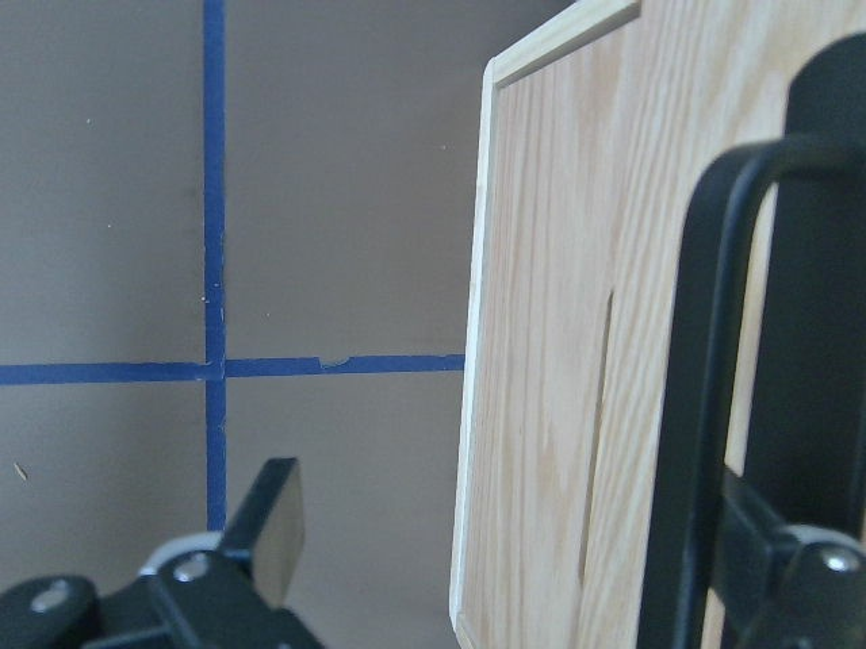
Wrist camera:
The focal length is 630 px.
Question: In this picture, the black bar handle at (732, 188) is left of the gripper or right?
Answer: Right.

